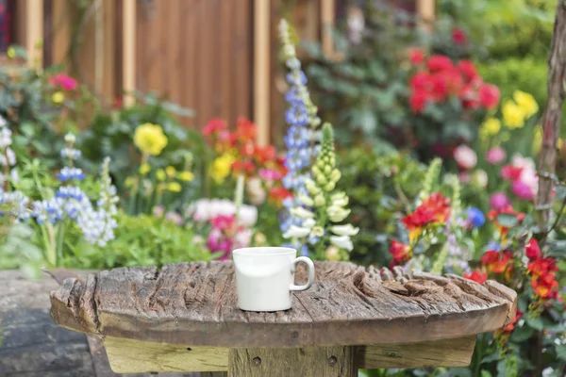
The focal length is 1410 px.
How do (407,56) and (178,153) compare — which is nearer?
(178,153)

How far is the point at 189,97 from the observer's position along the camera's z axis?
10.1 m

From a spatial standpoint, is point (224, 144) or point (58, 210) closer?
point (58, 210)

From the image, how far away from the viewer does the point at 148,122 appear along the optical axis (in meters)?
7.45

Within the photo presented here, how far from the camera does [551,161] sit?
4283 millimetres

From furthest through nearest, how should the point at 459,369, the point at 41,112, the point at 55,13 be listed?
the point at 55,13 → the point at 41,112 → the point at 459,369

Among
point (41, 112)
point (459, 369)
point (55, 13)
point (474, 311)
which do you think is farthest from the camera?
point (55, 13)

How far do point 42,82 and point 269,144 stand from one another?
3916 mm

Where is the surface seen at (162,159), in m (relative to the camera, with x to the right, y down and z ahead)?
(-0.64, -0.15, 7.45)

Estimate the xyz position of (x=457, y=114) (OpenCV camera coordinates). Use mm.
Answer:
(1227, -519, 9890)

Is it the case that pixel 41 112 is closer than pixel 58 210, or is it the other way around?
pixel 58 210

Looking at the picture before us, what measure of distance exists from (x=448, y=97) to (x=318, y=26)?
1.59 meters

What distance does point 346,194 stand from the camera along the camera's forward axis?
21.8 feet

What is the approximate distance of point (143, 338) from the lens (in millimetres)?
2585

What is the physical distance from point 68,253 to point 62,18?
4.50 metres

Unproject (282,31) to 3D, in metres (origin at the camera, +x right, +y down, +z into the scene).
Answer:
(0.00, -0.51, 4.61)

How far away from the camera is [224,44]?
33.6 feet

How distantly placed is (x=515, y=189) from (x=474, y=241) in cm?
211

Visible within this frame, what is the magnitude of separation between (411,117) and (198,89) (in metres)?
1.56

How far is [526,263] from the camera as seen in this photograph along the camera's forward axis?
408 centimetres

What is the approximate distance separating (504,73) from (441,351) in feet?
27.8

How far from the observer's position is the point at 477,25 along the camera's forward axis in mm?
11750

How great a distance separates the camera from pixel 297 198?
453cm
